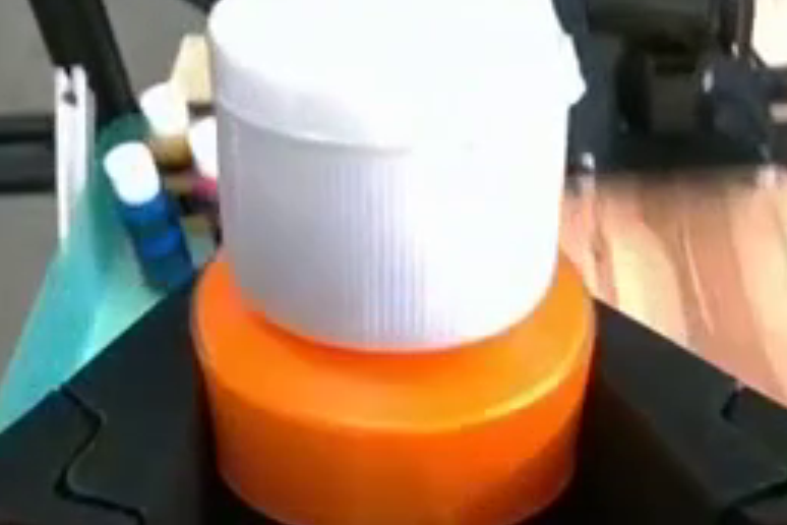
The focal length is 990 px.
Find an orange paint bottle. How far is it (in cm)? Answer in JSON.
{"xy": [385, 380], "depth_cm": 7.2}
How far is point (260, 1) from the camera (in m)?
0.078
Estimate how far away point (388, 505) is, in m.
0.073
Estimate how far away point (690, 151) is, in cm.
61.6
